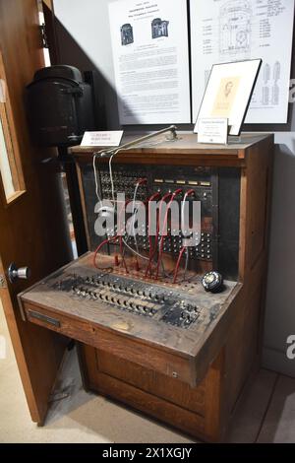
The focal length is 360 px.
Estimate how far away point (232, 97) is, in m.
1.25
